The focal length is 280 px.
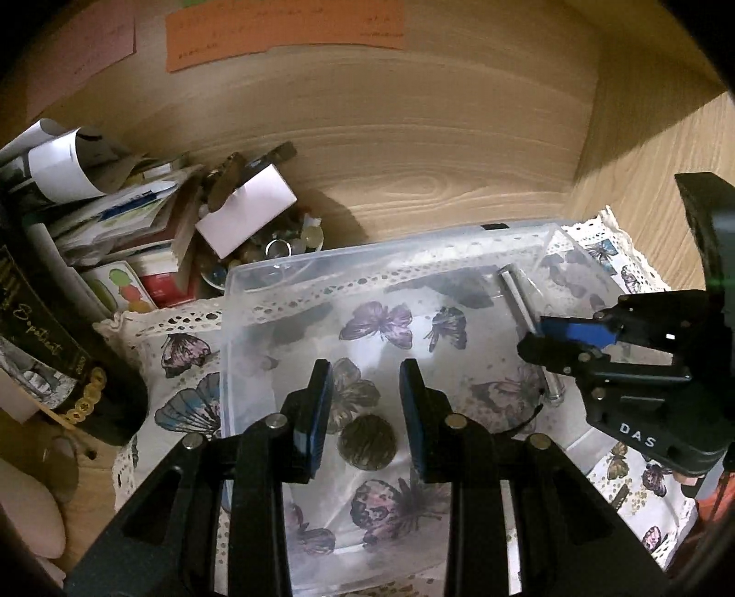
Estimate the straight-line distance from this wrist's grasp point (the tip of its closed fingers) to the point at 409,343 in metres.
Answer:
0.08

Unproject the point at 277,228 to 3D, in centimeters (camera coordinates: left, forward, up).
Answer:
(7.1, 21.0, 5.3)

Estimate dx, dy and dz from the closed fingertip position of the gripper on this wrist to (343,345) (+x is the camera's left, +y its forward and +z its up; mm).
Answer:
(17, 71, 0)

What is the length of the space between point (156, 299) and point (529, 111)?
42.2 cm

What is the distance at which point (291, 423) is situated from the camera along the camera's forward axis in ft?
0.26

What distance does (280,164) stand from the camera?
0.752 ft

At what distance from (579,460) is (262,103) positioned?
367 millimetres

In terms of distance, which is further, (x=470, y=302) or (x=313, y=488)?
(x=470, y=302)

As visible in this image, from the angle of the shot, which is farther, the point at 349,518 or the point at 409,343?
the point at 409,343

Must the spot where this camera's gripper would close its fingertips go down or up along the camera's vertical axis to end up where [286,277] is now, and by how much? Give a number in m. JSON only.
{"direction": "up", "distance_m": 0.046}

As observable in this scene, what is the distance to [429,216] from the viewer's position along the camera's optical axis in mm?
322

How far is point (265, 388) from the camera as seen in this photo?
17.2 centimetres

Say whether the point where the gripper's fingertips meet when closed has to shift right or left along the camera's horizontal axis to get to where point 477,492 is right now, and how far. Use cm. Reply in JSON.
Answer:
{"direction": "right", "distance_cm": 2.5}

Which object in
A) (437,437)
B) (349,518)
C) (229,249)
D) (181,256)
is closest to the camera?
(437,437)

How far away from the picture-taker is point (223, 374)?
0.10m

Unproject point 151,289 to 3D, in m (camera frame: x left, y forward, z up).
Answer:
(0.146, 0.150, 0.005)

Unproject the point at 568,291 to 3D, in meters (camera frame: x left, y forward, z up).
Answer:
(-0.213, 0.244, 0.005)

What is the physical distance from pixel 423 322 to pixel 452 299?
0.04 m

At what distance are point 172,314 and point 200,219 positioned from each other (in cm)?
7.2

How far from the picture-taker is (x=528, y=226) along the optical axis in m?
0.30

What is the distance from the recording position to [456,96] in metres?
0.22

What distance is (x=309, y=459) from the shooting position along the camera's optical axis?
0.07m

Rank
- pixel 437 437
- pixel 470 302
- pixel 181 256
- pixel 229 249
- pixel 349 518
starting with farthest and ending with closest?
1. pixel 470 302
2. pixel 229 249
3. pixel 181 256
4. pixel 349 518
5. pixel 437 437

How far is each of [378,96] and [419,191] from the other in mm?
117

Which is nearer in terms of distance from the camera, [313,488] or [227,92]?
[313,488]

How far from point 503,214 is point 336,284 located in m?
0.27

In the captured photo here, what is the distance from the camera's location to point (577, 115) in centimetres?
25.3
